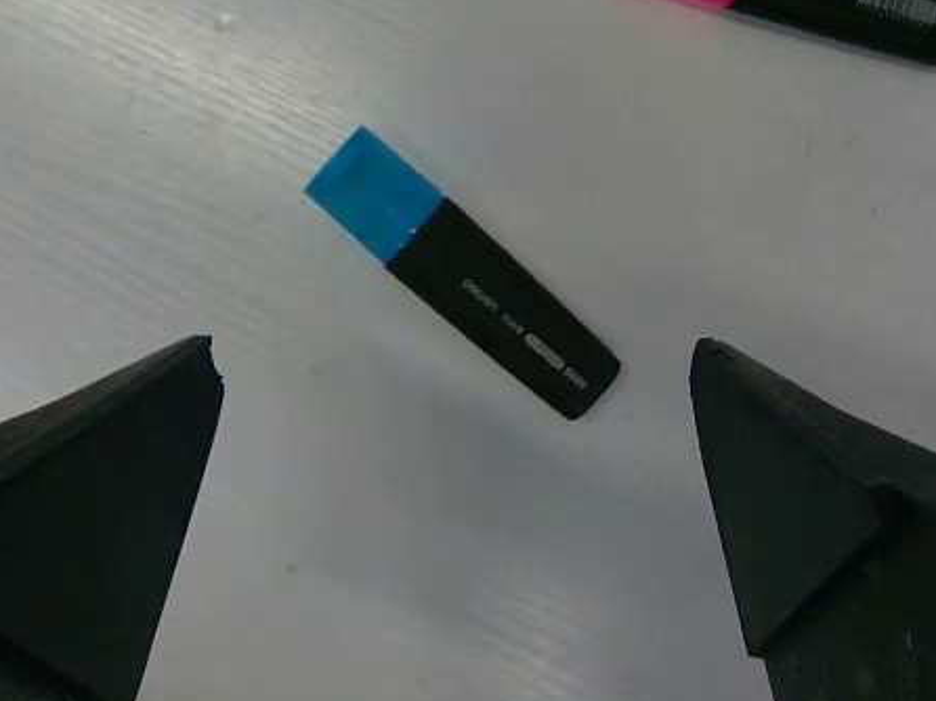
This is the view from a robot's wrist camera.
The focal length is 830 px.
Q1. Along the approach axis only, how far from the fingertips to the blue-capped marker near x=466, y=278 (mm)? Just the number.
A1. 64

